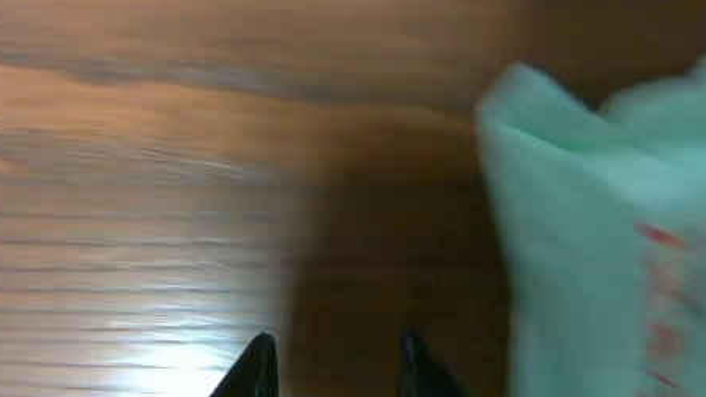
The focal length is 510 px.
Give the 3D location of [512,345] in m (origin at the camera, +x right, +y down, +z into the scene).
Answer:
(0.032, 0.030, 0.106)

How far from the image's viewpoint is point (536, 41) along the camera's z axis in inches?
4.12

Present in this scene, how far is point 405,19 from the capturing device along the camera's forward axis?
0.105m

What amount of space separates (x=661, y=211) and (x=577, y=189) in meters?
0.016

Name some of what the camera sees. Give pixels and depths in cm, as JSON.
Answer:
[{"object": "blurred pale green packet", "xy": [646, 271], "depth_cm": 10.1}]

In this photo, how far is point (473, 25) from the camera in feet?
0.344

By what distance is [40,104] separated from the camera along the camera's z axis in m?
0.107

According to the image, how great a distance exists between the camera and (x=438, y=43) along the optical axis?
0.345 feet

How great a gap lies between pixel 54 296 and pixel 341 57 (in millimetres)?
81

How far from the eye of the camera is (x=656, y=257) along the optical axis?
0.332 feet

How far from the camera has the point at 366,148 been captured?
0.106m

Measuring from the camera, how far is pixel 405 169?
106 mm

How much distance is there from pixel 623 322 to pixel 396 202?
0.050 metres

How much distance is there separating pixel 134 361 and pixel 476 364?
0.236 feet

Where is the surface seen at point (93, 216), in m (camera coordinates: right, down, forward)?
(-0.056, 0.004, 0.107)
